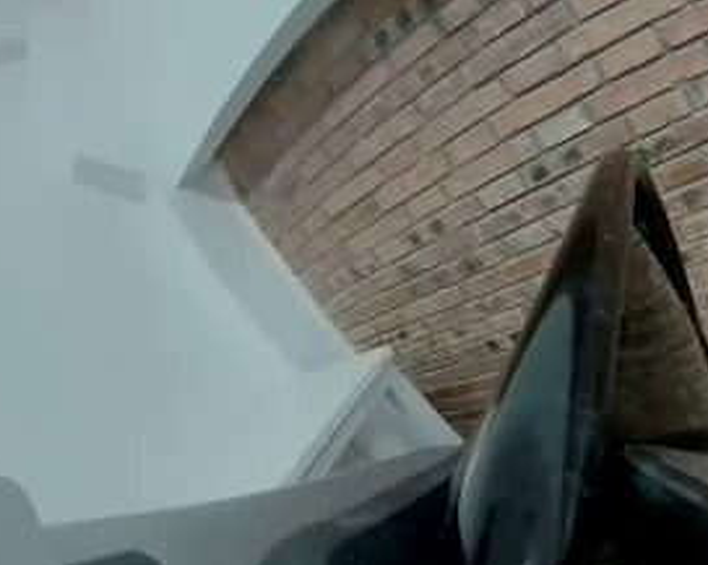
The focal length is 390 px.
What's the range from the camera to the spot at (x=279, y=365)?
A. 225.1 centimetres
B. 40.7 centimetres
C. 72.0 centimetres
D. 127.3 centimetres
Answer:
D.
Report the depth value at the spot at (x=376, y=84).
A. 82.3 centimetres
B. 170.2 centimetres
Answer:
A.
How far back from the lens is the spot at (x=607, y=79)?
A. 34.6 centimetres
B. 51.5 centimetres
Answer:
B.
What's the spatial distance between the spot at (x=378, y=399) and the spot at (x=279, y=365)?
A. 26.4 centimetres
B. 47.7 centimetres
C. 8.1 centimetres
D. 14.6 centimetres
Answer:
B.
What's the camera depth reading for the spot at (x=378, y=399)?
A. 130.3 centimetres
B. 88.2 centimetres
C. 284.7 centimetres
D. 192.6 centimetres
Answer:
B.
